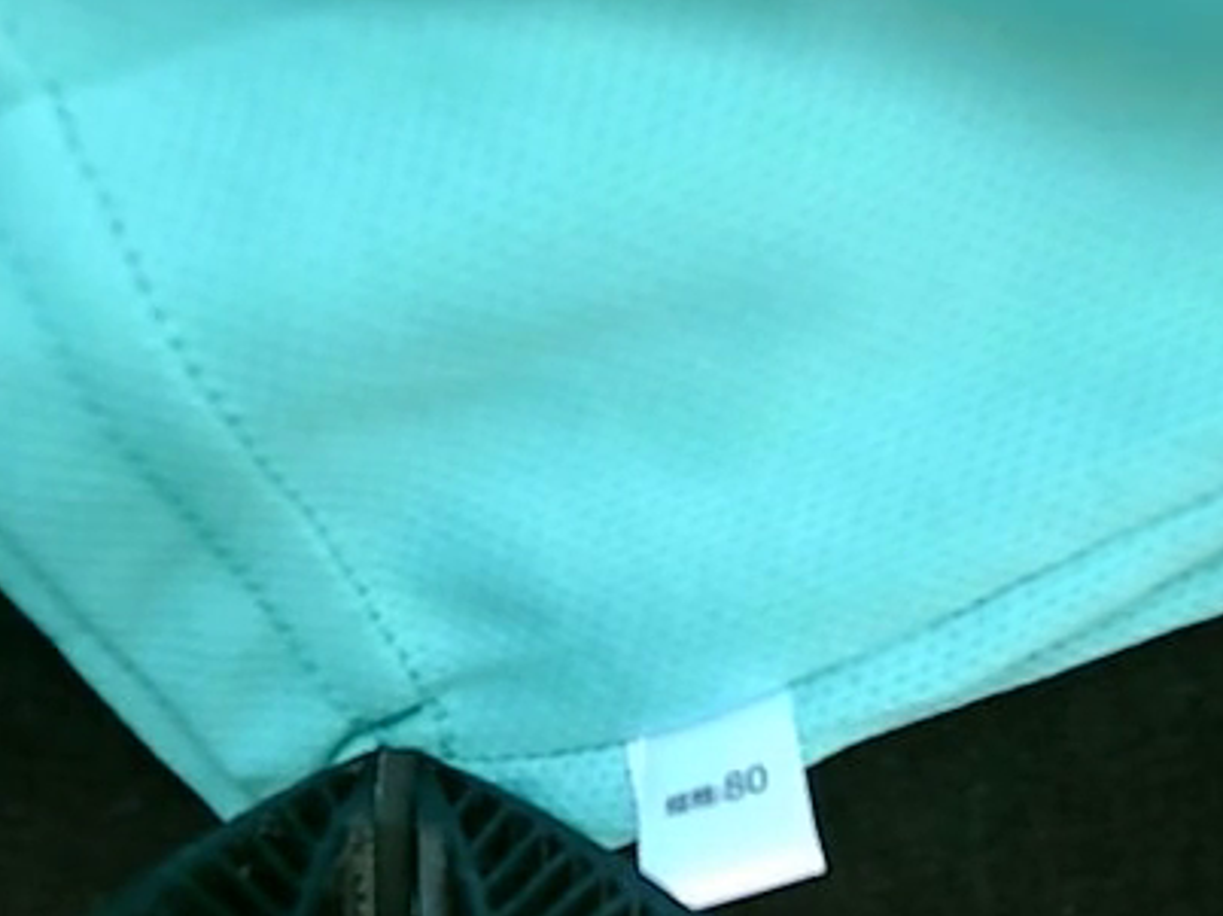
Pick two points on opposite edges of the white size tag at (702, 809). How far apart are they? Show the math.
Physical size ≈ 1.7 cm
Edges: (636, 823), (806, 788)
Apparent size = √((806 − 636)² + (823 − 788)²) = 174 px
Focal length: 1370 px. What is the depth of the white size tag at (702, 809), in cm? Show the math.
Distance from the camera = focal length × physical size ÷ apparent size = 1370 × 1.7 ÷ 174 = 13.4 cm
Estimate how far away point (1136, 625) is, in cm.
14.2
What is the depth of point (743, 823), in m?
0.133
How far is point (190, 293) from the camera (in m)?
0.116
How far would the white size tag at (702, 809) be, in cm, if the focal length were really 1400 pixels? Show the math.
Distance from the camera = focal length × physical size ÷ apparent size = 1400 × 1.7 ÷ 174 = 13.7 cm
